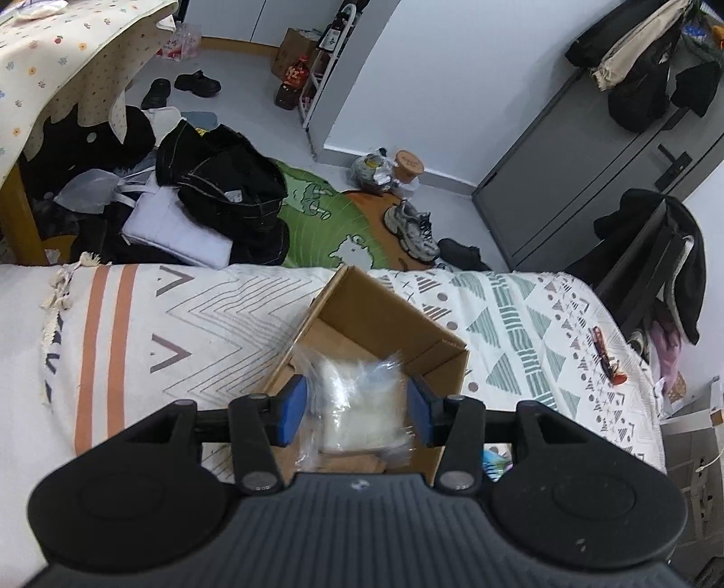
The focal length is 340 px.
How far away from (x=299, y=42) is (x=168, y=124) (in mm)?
882

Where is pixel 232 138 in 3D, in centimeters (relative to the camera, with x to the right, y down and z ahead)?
(-36.0, -46.4, 82.8)

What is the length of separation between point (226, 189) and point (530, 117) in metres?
1.445

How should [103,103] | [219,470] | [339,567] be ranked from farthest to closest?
1. [103,103]
2. [219,470]
3. [339,567]

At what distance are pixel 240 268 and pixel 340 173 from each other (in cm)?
108.1

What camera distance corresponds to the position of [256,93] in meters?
1.434

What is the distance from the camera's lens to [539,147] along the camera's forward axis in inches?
53.22

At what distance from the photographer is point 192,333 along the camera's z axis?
1.001ft

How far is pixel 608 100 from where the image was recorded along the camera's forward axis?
0.891m

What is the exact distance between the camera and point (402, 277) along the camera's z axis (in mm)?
475

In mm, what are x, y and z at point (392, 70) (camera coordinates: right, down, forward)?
(122, -851, 1027)

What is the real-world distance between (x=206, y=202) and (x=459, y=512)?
826 mm

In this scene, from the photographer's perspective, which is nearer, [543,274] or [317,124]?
[543,274]

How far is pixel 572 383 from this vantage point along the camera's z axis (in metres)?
0.529

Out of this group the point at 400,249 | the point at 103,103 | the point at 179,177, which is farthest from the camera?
the point at 400,249

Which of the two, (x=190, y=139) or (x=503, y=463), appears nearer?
(x=503, y=463)

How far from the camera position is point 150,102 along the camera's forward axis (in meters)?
1.039

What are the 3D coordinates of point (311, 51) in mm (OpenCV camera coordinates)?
(-232, -1220, 1298)

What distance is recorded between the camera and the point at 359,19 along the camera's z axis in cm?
98.0

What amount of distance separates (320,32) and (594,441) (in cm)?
215.2

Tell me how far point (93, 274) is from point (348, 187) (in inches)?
45.05

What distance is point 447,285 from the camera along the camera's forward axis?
1.674 ft

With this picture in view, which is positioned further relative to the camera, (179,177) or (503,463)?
(179,177)
